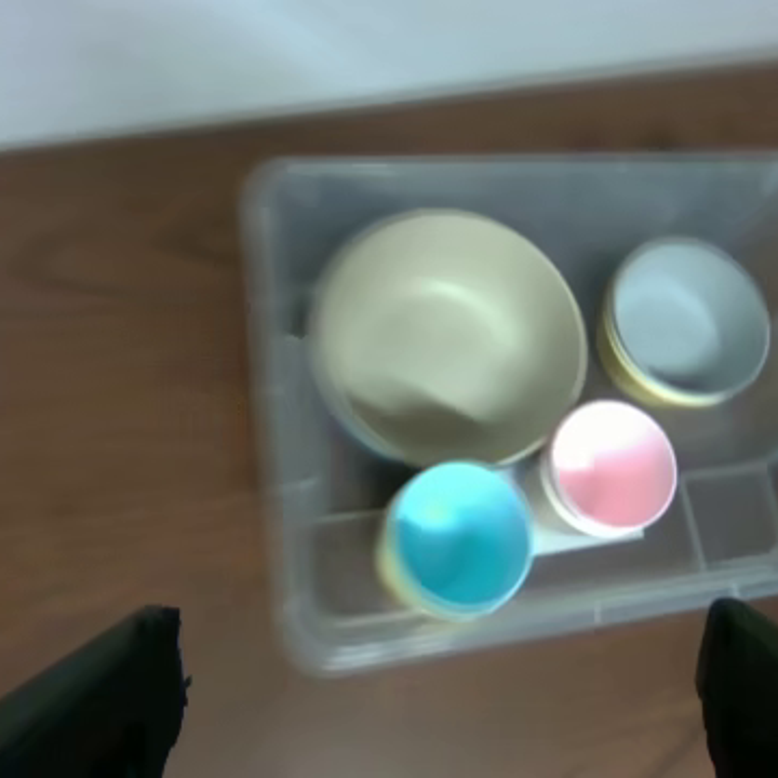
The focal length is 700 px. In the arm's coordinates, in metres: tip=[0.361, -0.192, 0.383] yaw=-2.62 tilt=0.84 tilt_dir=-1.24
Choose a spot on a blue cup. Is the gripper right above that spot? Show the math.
Blue cup: pixel (457, 526)
Going straight down, the gripper lands at: (307, 647)
Offset right in the image ≈ 0.077 m
Offset up in the image ≈ 0.063 m
Image right, in the arm's axes = (cos(yaw), sin(yaw)) = (cos(-2.62), sin(-2.62)) = (-0.867, -0.498)
Image up, in the arm's axes = (-sin(yaw), cos(yaw)) = (0.498, -0.867)
Move = offset right * image right + offset up * image up = 0.077 * (-0.867, -0.498) + 0.063 * (0.498, -0.867) = (-0.035, -0.093) m
Goal = tip + move = (0.361, -0.192) + (-0.035, -0.093) = (0.326, -0.285) m
Length of the move = sqrt((-0.035)^2 + (-0.093)^2) = 0.099 m
Lined up (within 0.02 m)? 0.099 >= 0.02, so no
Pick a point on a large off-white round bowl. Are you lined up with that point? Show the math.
Large off-white round bowl: pixel (448, 327)
Going straight down, the gripper lands at: (307, 647)
Offset right in the image ≈ 0.090 m
Offset up in the image ≈ 0.218 m
Image right, in the arm's axes = (cos(yaw), sin(yaw)) = (cos(-2.62), sin(-2.62)) = (-0.867, -0.498)
Image up, in the arm's axes = (-sin(yaw), cos(yaw)) = (0.498, -0.867)
Move = offset right * image right + offset up * image up = 0.090 * (-0.867, -0.498) + 0.218 * (0.498, -0.867) = (0.031, -0.234) m
Goal = tip + move = (0.361, -0.192) + (0.031, -0.234) = (0.392, -0.426) m
Length of the move = sqrt(0.031^2 + (-0.234)^2) = 0.236 m
Lined up (within 0.02 m)? 0.236 >= 0.02, so no
